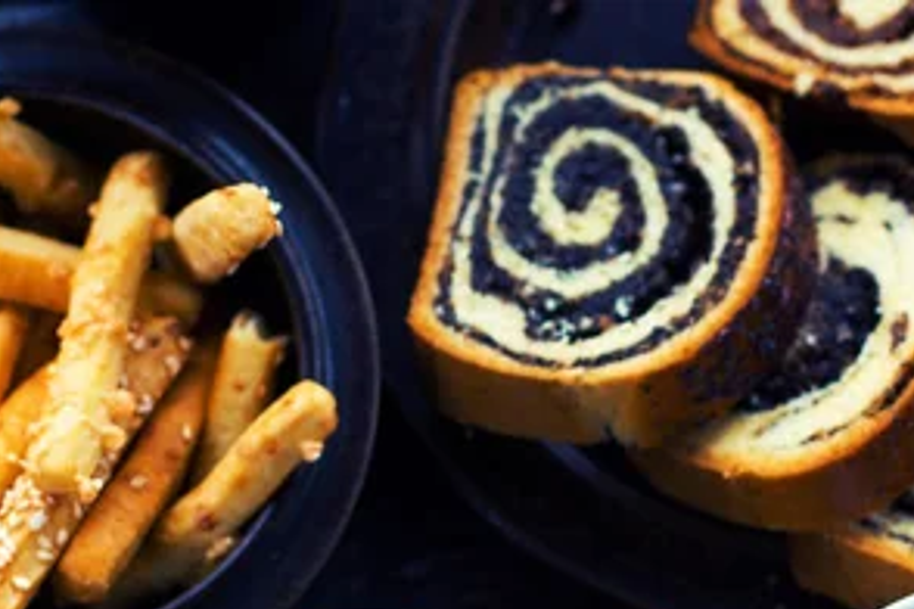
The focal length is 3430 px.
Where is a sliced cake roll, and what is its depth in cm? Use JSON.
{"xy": [607, 253], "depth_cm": 67.9}
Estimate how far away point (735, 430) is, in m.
0.671
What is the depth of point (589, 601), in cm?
69.3
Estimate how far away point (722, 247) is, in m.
0.669
